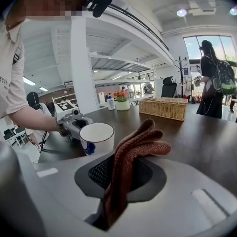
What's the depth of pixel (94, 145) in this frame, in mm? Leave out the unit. 134
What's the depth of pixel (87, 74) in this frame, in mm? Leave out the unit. 796
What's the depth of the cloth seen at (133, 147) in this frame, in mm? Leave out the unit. 78
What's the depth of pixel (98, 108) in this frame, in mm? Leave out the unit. 1015
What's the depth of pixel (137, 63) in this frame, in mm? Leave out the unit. 1395
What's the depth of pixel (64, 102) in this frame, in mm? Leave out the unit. 252
